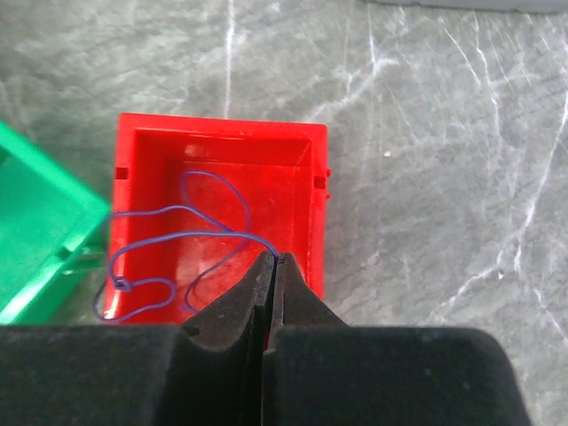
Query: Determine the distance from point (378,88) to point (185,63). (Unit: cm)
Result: 15.6
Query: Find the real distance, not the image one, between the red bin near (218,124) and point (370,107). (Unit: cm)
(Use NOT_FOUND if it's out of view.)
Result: 14.4
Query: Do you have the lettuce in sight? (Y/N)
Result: N.
